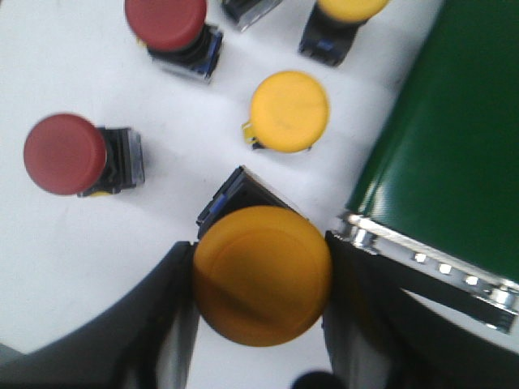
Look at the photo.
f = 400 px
**Is the yellow button @ (262, 275)'s width under 0.06 m? Yes or no?**
Yes

**The yellow button @ (262, 275) is how far from the camera?**
Approximately 0.103 m

**need width of the red button @ (66, 149)**
Approximately 0.038 m

